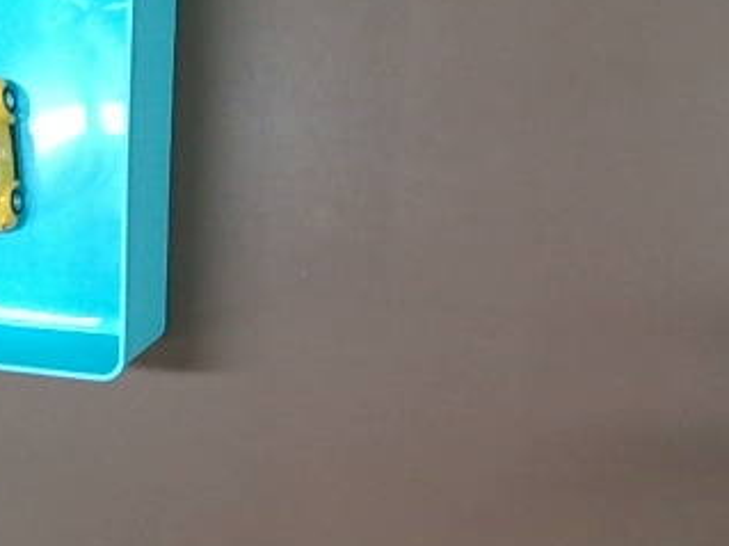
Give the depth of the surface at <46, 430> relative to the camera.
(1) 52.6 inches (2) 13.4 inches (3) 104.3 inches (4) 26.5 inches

4

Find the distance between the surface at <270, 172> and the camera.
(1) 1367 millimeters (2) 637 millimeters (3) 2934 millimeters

2

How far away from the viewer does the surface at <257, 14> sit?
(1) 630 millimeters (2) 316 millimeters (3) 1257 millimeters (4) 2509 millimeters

1

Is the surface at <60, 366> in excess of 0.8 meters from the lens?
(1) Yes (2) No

2

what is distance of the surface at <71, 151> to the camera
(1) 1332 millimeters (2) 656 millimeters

2

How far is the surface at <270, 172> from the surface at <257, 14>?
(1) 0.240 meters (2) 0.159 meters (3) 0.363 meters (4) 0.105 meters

4

